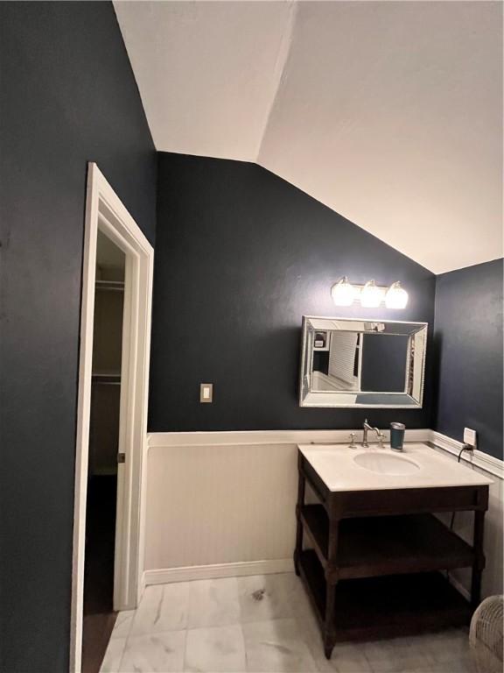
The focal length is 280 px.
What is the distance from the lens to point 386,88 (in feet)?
3.29

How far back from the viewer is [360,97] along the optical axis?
42.2 inches

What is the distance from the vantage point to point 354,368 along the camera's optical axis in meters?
1.88

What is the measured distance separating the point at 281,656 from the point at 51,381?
168 cm

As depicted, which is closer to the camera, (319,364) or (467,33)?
(467,33)

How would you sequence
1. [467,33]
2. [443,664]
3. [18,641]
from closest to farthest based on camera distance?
1. [18,641]
2. [467,33]
3. [443,664]

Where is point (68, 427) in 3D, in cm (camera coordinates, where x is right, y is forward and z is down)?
(-45, 69, 22)

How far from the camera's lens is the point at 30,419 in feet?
1.77

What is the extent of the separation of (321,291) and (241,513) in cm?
151

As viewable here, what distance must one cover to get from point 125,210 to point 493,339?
1.97 m

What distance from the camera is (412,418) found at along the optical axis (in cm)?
197

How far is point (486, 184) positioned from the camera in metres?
1.22

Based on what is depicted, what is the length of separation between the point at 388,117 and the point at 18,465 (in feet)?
5.13

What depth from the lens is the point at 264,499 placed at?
5.97 ft

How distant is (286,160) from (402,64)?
0.76m

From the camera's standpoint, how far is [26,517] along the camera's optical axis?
1.76 ft

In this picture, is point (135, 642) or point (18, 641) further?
point (135, 642)

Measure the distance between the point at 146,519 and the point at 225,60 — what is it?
2305mm

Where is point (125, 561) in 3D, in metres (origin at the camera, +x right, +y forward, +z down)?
(-0.68, 1.53, 1.21)

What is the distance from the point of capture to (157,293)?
1.71 m

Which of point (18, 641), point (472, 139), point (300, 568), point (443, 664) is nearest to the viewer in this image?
point (18, 641)

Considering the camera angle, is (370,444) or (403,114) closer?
(403,114)

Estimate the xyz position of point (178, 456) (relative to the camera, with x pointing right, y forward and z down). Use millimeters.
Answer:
(-448, 1737, 737)
